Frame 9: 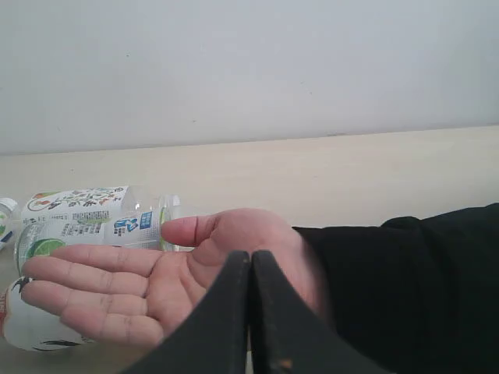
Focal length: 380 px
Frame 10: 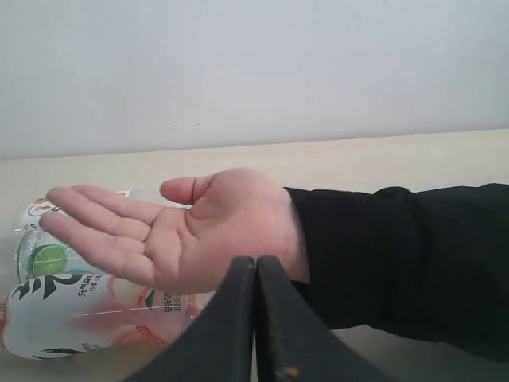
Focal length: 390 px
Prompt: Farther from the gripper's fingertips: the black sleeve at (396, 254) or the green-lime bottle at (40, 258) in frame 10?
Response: The green-lime bottle.

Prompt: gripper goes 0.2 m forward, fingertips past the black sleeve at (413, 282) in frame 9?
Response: Yes.

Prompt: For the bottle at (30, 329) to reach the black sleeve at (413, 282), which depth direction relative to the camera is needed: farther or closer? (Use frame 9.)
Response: Closer.

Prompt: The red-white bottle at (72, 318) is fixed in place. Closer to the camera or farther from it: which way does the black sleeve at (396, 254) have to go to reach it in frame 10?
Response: Farther.

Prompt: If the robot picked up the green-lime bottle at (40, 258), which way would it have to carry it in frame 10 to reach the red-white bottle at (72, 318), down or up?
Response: Down.

